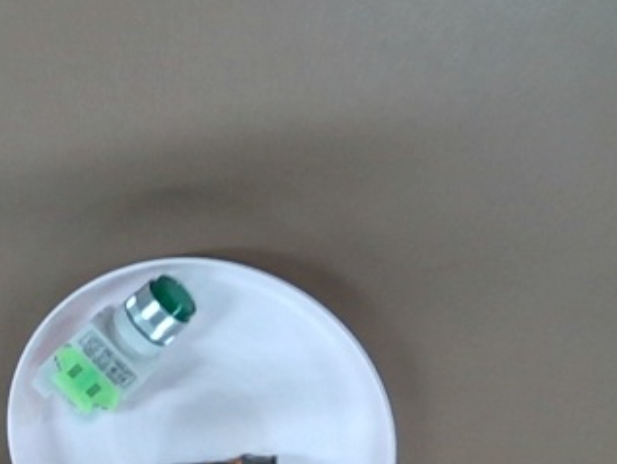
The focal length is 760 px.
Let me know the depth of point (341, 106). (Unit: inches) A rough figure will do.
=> Around 13 in
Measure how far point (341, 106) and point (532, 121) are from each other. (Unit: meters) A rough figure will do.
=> Around 0.08 m
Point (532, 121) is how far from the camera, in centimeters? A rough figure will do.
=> Around 33 cm
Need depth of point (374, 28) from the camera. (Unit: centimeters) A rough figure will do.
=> Around 32 cm
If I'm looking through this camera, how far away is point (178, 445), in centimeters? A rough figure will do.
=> Around 36 cm
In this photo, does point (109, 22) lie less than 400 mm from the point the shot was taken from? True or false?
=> True
